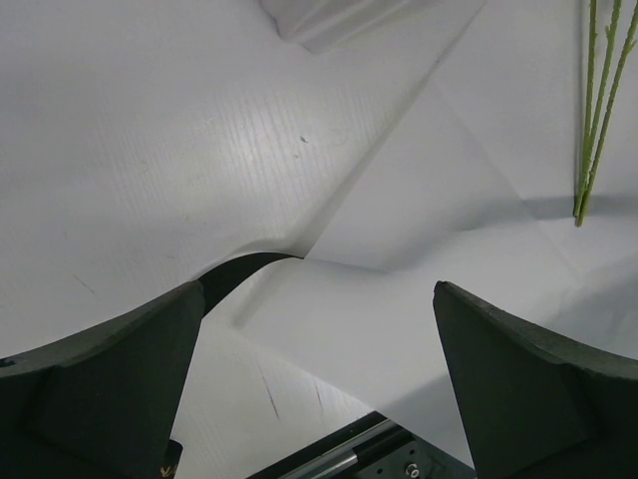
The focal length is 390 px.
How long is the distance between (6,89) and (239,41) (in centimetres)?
13.7

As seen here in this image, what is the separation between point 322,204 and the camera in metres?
0.308

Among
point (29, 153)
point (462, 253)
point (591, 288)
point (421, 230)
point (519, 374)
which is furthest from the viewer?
point (591, 288)

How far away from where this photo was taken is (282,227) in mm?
299

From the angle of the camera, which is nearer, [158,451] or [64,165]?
[158,451]

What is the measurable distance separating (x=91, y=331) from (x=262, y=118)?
21.2 cm

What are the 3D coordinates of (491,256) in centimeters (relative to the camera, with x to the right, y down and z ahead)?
(17.1, 1.1, 39.3)

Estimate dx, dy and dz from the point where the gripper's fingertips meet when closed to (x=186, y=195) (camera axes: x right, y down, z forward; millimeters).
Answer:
(-91, -52, 118)

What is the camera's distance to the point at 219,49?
0.831 feet

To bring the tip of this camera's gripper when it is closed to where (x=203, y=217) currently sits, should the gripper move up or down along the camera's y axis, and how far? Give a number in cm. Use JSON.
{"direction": "up", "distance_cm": 3.7}

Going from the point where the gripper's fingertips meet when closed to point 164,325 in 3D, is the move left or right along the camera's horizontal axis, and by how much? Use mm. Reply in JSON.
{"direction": "left", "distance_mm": 44}

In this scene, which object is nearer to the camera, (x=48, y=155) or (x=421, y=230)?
(x=48, y=155)

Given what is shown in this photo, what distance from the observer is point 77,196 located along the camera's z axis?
24.2 centimetres

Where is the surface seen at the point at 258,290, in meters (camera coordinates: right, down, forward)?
(-0.049, 0.035, 0.304)

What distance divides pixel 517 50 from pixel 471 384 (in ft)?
1.122

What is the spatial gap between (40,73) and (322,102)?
175 millimetres

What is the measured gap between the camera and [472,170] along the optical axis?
35.6 centimetres

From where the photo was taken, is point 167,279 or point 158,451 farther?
point 167,279

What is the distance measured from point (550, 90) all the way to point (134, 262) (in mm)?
397

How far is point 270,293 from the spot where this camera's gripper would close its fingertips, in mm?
165

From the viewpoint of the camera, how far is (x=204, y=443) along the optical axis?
31.9 cm

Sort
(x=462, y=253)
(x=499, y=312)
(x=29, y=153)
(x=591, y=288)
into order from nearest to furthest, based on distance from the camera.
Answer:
1. (x=499, y=312)
2. (x=29, y=153)
3. (x=462, y=253)
4. (x=591, y=288)

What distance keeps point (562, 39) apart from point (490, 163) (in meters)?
0.134

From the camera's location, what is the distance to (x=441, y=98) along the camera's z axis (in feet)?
1.069

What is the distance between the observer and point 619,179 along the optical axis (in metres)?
0.444

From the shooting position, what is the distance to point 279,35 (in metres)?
0.265

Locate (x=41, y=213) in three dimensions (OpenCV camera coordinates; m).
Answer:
(-0.172, -0.020, 0.237)
